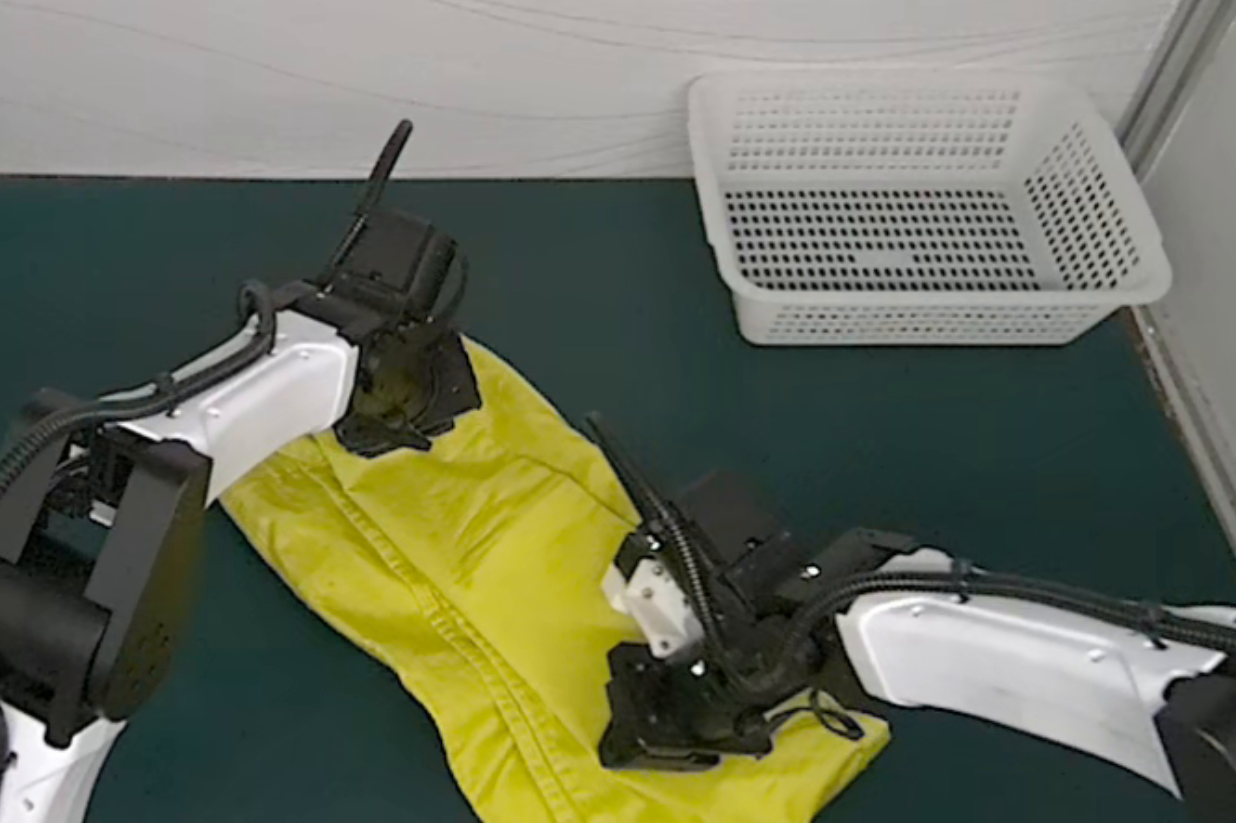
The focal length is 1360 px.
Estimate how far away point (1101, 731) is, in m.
0.532
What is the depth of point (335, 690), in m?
0.950
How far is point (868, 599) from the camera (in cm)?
63.3
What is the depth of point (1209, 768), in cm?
46.7
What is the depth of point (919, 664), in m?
0.614
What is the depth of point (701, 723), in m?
0.788
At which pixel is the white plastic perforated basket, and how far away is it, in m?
(1004, 210), 1.214 m
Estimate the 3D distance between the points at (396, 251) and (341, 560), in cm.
24.5
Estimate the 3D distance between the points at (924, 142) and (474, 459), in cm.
52.6
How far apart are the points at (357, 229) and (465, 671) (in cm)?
30.4
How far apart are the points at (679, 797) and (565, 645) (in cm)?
12.9
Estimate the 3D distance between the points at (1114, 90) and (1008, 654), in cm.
78.9
